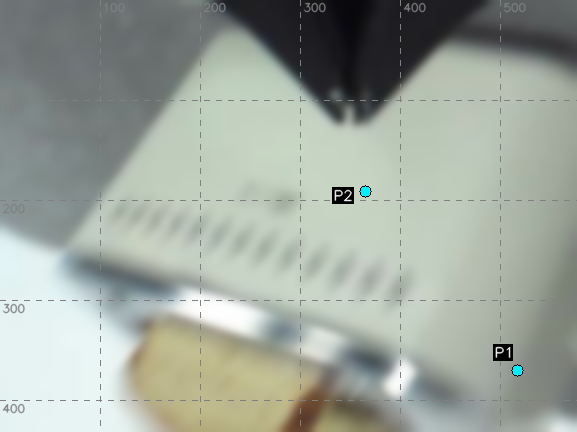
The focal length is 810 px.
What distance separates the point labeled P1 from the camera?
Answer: About 320 mm.
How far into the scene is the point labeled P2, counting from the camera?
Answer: About 352 mm.
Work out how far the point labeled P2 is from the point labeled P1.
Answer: About 99 mm.
